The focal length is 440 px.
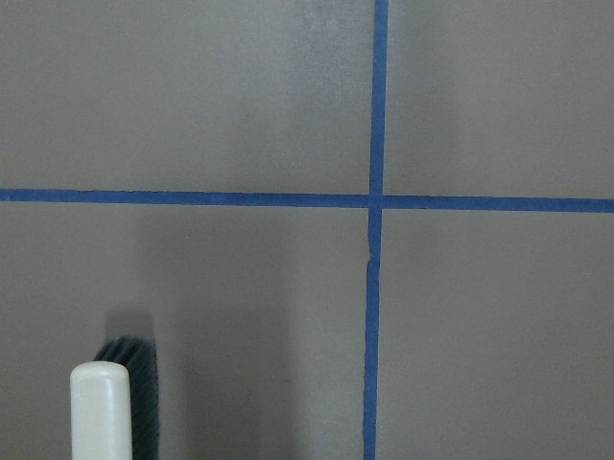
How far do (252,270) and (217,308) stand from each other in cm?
4.0

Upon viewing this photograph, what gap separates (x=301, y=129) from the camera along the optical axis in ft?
1.10

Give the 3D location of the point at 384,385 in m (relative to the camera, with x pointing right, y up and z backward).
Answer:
(0.057, -0.119, -0.335)

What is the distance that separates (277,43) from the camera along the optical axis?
0.33 meters

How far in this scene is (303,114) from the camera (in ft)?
1.09

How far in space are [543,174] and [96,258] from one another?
34.4 centimetres

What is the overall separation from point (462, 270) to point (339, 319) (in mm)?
99

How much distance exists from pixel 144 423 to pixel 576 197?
362mm

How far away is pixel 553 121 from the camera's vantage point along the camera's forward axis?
1.062 ft

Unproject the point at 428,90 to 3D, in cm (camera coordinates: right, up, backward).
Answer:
(8.9, 10.2, -32.8)

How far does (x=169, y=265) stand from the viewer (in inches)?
13.48

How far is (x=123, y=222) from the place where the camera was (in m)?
0.34

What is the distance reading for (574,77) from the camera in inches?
12.69

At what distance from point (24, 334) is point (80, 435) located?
10.8 centimetres

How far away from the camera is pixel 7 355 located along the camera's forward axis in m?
0.35

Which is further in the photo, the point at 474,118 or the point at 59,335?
the point at 59,335

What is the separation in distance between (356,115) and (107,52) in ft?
0.65

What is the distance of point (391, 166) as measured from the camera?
0.33 metres

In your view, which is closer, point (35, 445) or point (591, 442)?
point (591, 442)

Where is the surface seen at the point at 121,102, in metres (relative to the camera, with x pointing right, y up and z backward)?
(-0.144, 0.097, -0.341)
